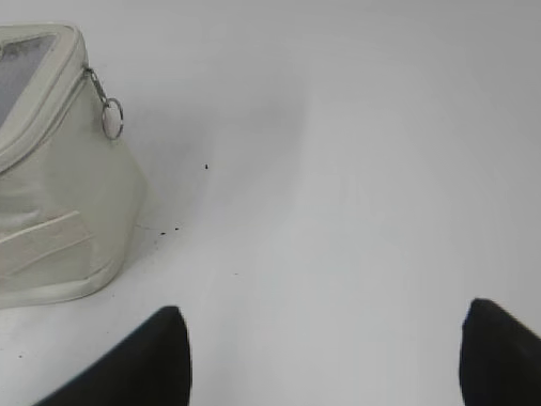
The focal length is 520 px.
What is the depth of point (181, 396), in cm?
11.4
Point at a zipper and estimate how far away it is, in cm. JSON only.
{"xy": [51, 122], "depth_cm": 31.3}
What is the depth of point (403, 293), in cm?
37.0
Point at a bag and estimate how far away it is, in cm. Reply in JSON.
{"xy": [41, 182], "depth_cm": 30.7}
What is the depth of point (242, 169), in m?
0.455
